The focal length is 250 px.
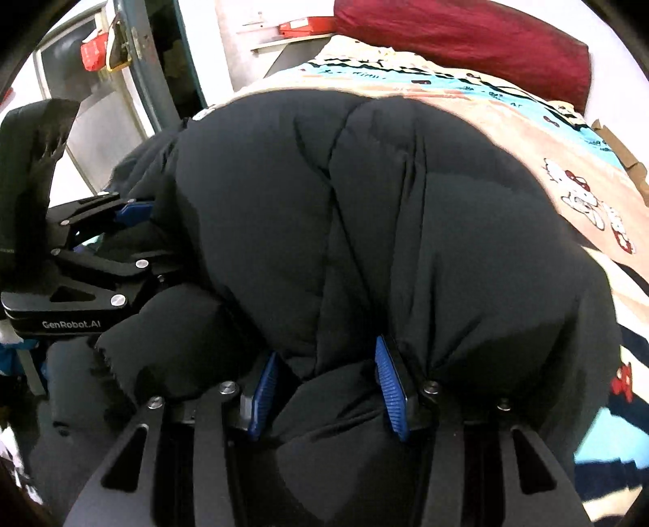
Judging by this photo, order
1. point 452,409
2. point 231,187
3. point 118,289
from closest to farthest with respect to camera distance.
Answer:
point 452,409 → point 118,289 → point 231,187

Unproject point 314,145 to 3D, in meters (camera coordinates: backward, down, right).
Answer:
(-0.105, -0.060, -0.007)

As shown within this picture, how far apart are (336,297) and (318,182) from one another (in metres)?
0.050

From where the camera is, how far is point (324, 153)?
10.4cm

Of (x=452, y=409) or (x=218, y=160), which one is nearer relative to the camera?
(x=452, y=409)

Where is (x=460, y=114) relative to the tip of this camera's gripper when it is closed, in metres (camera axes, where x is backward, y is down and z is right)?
(-0.314, -0.423, 0.309)

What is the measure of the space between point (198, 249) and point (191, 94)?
2.520 metres

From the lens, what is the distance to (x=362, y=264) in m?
0.103

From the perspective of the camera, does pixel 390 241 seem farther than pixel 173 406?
Yes

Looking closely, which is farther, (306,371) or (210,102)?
(210,102)

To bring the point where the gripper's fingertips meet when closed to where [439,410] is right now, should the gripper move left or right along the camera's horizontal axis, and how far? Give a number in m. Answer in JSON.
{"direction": "right", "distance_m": 0.031}

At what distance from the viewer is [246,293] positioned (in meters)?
0.103

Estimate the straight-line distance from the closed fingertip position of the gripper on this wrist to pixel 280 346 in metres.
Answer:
0.037

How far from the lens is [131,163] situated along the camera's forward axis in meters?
0.180

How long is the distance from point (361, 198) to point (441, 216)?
3.4 centimetres

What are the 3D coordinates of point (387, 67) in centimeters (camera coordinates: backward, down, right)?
(-76.8, -88.6, 24.1)

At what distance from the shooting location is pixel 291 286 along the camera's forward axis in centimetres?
10.3

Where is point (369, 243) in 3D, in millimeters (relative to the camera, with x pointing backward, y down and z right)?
(-101, -13, 16)

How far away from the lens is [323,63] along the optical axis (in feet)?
2.835

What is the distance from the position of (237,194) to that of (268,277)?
4.2cm

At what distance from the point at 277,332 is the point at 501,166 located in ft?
0.402

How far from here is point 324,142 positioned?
10.4cm

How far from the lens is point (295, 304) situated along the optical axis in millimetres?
102

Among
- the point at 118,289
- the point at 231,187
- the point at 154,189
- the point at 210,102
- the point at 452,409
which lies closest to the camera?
the point at 452,409

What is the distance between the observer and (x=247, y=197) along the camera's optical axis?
106mm

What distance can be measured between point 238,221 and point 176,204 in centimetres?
5.0

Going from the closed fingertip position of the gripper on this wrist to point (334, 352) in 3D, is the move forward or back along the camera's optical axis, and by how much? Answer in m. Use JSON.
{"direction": "back", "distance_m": 0.028}
